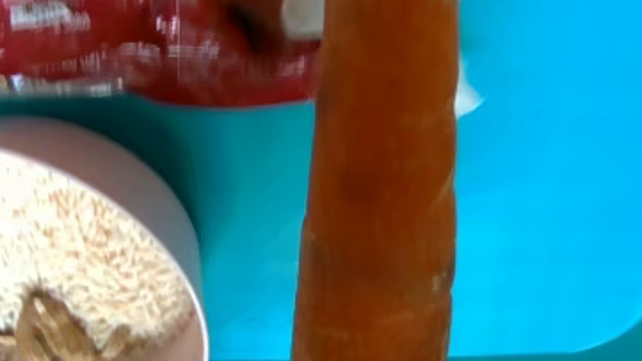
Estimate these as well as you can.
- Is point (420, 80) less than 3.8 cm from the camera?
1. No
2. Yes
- 1.
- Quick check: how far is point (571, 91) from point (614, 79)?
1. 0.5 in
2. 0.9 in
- 1.
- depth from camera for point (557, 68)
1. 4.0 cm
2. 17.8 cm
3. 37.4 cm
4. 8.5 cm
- 2.
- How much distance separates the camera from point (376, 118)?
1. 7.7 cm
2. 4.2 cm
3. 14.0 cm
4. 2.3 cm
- 1.
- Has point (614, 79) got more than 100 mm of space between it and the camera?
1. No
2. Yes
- 2.
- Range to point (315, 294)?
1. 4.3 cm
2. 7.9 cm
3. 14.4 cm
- 2.
